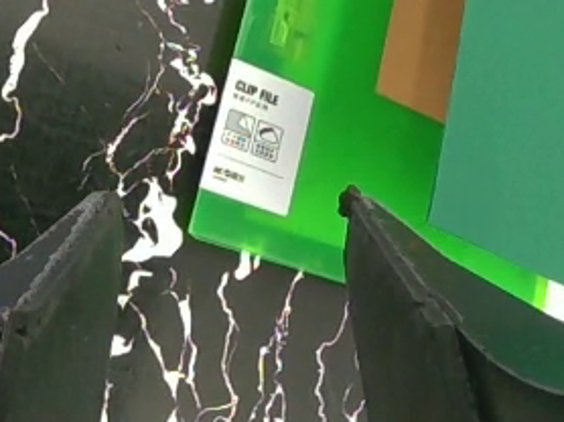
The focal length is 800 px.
What's the depth of the point at (x=358, y=25) in this frame? A rough figure will do.
=> 18in
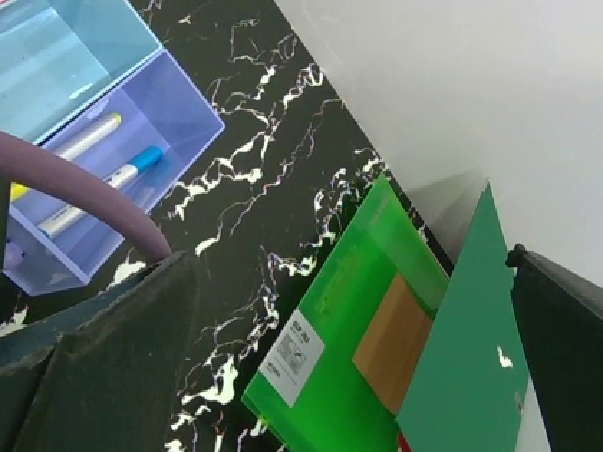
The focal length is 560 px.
What's the depth of the point at (x=375, y=362) in this frame? A rough figure will do.
=> 24in
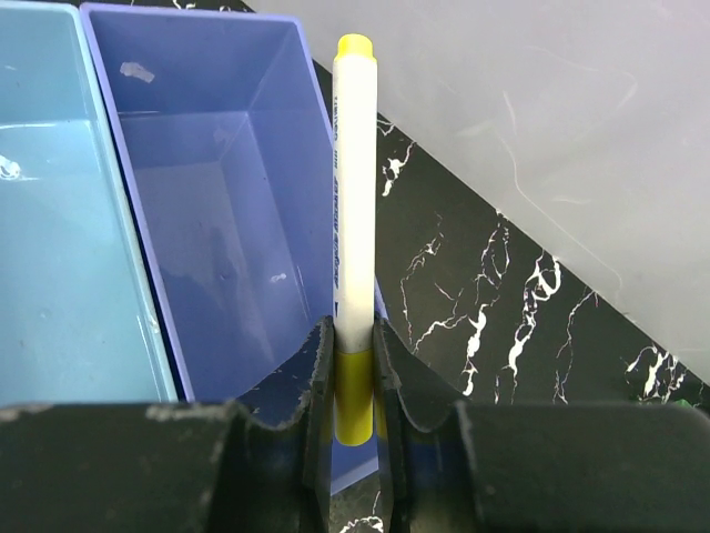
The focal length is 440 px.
What's the depth of the point at (x=428, y=221) in this frame? A rough figure will do.
=> 10in
